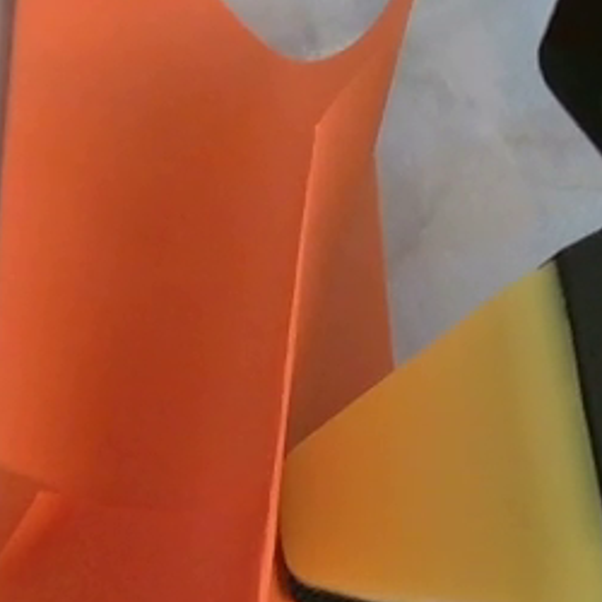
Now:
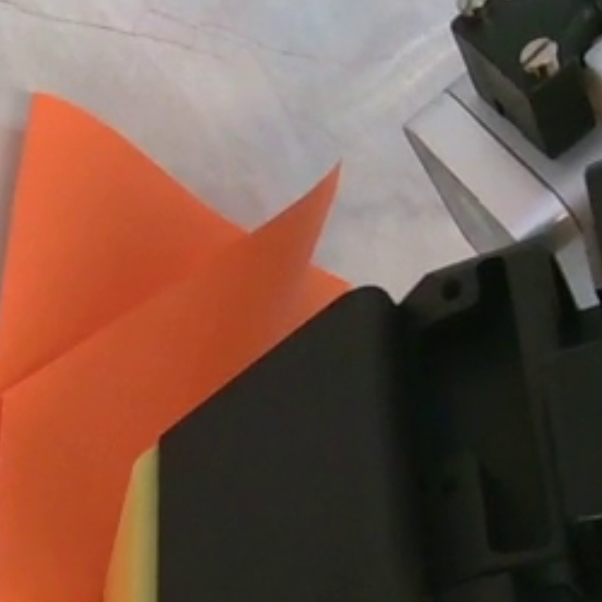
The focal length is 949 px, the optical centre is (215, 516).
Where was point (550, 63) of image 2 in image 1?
moved
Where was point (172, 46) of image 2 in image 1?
out of view
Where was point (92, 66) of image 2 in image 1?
out of view
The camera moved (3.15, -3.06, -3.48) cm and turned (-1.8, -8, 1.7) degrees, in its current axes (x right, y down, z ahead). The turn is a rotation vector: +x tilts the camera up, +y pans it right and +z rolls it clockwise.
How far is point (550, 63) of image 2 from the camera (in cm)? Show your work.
Match in image 1: it moved, so can't triangulate
Depth ≈ 14.4 cm
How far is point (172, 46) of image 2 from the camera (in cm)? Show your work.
Match in image 1: out of view, so can't triangulate
Depth ≈ 20.8 cm
